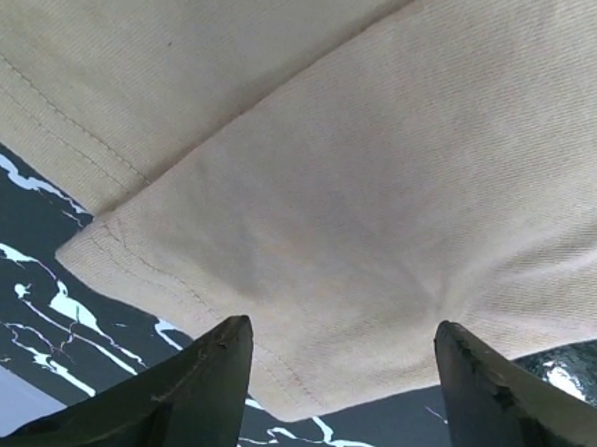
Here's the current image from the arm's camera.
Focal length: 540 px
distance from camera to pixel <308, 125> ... 0.127 m
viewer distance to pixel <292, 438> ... 0.228 m
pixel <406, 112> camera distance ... 0.119 m
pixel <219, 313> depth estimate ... 0.174 m
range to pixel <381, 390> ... 0.176 m
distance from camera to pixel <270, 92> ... 0.127 m
